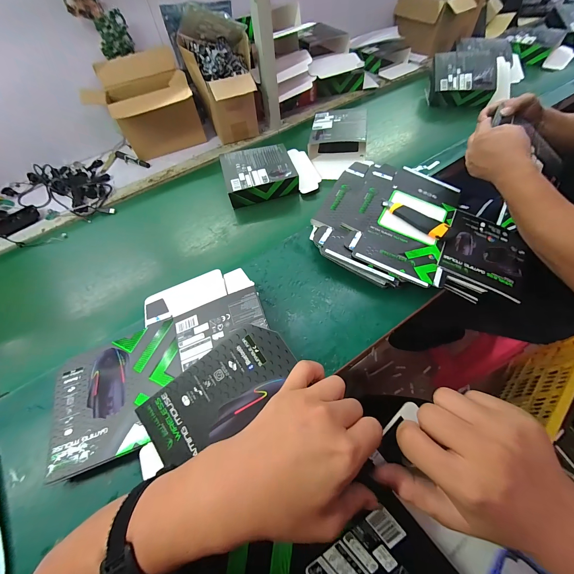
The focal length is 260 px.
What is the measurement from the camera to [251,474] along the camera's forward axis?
180mm

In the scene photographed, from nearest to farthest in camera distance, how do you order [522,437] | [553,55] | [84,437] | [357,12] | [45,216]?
[522,437]
[84,437]
[45,216]
[553,55]
[357,12]

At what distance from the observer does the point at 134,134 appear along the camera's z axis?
29.99 inches

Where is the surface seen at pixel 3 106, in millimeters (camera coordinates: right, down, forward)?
(-913, -581, 827)

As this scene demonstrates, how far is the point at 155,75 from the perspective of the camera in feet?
2.569

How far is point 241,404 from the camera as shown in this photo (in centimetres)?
25.8

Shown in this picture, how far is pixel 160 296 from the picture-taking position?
1.633ft

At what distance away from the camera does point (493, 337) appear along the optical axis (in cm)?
78.8

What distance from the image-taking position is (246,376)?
0.262 meters

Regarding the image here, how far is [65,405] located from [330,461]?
1.530ft

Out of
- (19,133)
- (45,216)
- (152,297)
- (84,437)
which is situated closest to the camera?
(84,437)

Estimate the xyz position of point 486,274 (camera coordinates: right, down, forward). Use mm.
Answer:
(388, -25, 498)

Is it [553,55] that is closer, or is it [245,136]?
[245,136]

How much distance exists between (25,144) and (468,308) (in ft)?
5.174

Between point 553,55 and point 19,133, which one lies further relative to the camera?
point 553,55

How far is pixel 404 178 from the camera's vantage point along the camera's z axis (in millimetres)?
624

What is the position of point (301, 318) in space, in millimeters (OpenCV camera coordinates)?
(28, 61, 503)

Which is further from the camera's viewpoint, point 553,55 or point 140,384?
point 553,55

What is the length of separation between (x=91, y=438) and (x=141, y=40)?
3.321ft

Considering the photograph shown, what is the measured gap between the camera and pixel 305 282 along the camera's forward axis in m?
0.542

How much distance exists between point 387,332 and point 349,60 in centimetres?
94.6

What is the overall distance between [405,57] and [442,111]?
1.213 ft

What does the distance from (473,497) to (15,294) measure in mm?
885
